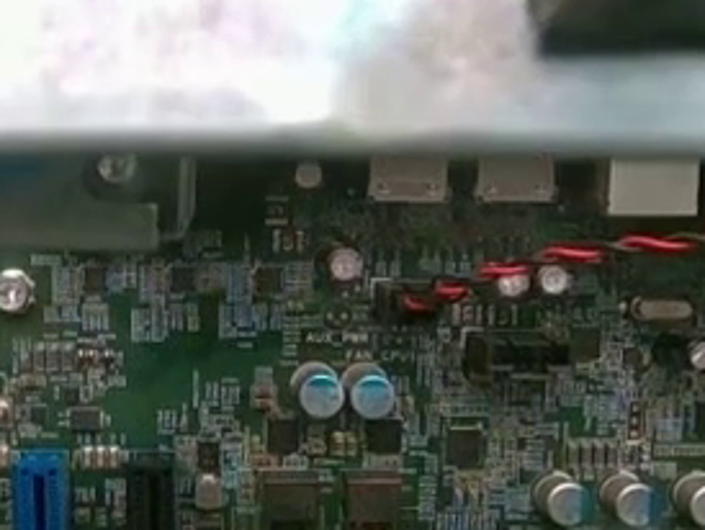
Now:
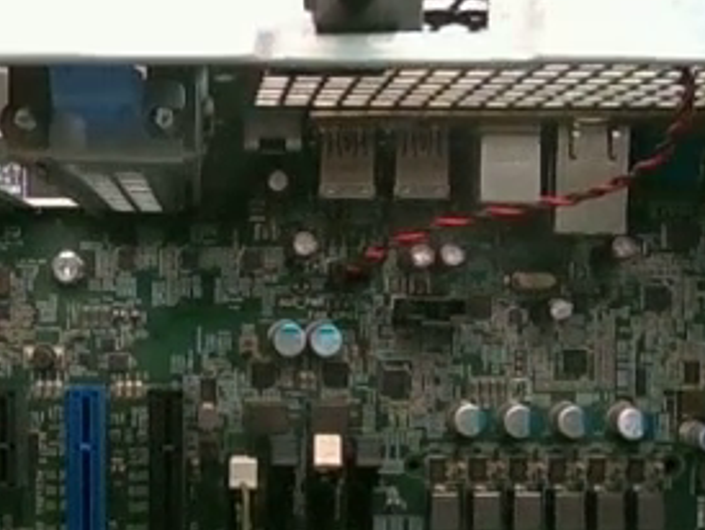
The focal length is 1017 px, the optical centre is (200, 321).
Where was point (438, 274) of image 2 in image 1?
[529, 300]
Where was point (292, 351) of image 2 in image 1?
[325, 410]
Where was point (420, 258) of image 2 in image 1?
[509, 286]
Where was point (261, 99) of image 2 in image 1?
hidden
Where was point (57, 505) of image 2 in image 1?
out of view
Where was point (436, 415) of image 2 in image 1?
[519, 490]
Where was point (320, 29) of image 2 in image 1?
[549, 43]
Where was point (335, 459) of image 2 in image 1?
out of view
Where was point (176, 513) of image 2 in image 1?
out of view
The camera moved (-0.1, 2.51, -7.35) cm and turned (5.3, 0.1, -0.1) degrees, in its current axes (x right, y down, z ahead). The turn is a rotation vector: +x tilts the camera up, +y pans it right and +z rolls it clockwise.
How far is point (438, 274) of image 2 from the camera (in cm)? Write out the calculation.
Match in image 1: (529, 300)
Lens distortion: small
Corrected for the turn = (529, 300) rotated by (-5.3, -0.1, 0.1) degrees = (528, 395)
Parallax in y = 395 - 274 = 121 px
Pixels from centre = 395 - 321 = 74 px
Depth = (focal length × move down - pixels from centre × move ahead) / parallax = (1017 × 2.51 - 74 × (-7.35)) / 121 = (2552.67 - (-543.9)) / 121 = 3096.57 / 121 = 25.6 cm
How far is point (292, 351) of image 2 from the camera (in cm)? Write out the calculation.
Match in image 1: (325, 410)
Lens distortion: small
Corrected for the turn = (325, 410) rotated by (-5.3, -0.1, 0.1) degrees = (325, 506)
Parallax in y = 506 - 351 = 155 px
Pixels from centre = 506 - 321 = 185 px
Depth = (focal length × move down - pixels from centre × move ahead) / parallax = (1017 × 2.51 - 185 × (-7.35)) / 155 = (2552.67 - (-1359.75)) / 155 = 3912.42 / 155 = 25.2 cm
